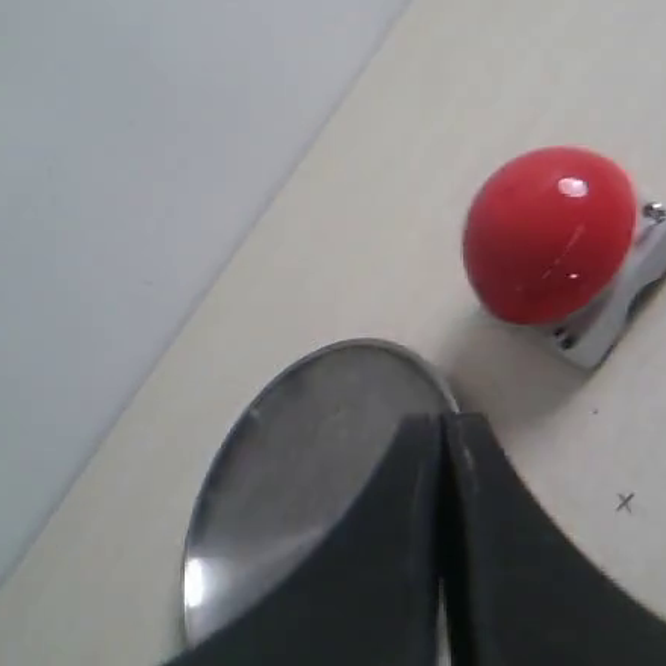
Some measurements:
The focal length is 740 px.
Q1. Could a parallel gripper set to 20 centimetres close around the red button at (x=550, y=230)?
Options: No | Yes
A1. Yes

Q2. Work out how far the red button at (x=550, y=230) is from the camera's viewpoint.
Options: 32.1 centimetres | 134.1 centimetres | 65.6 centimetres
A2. 32.1 centimetres

